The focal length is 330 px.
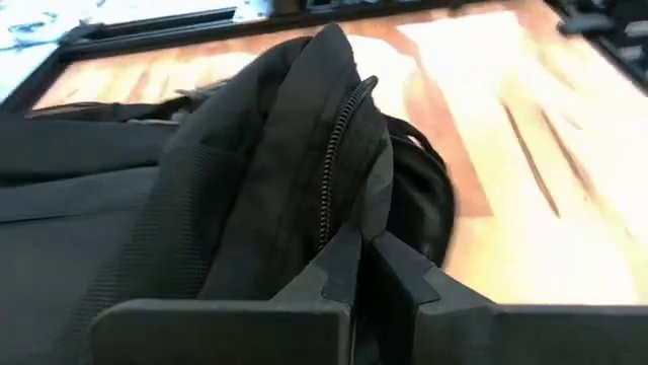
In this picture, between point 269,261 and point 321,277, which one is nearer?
point 321,277

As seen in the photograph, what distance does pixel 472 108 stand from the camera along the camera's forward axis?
351 millimetres

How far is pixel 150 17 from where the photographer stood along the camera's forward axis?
22.36 inches

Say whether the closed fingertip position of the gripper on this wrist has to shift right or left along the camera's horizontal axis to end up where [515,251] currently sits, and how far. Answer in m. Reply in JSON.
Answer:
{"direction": "right", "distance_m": 0.134}

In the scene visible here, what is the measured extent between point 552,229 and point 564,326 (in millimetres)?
267

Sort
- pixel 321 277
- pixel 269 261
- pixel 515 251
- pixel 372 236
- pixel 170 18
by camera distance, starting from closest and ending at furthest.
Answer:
1. pixel 321 277
2. pixel 372 236
3. pixel 269 261
4. pixel 515 251
5. pixel 170 18

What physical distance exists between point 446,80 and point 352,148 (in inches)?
12.62

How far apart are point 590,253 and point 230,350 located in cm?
29.1

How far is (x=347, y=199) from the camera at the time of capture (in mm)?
119

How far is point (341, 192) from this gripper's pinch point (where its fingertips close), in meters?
0.02

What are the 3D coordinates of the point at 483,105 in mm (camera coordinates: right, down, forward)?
(170, -86, 353)

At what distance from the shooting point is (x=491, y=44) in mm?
428

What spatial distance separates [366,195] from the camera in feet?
0.36

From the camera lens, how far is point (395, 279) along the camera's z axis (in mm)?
69

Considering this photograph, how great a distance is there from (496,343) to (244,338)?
0.03 metres

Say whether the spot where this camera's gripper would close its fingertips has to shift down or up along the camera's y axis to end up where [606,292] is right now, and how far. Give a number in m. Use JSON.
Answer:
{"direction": "down", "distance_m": 0.054}

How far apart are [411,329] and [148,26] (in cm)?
65.7

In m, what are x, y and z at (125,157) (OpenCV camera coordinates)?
(-0.177, -0.025, 0.285)

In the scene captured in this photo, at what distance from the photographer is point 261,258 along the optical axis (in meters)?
0.14

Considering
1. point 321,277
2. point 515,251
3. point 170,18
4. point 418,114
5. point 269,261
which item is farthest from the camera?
point 170,18

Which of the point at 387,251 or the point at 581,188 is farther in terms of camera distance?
the point at 581,188

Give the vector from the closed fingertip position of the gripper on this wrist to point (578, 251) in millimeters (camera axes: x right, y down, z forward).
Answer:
(177, 30, 132)

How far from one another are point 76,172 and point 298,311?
1.075ft

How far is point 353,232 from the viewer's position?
0.10 meters

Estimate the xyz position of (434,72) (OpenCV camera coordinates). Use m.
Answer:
(0.134, -0.140, 0.403)

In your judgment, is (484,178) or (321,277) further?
(484,178)

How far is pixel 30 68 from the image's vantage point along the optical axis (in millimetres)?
497
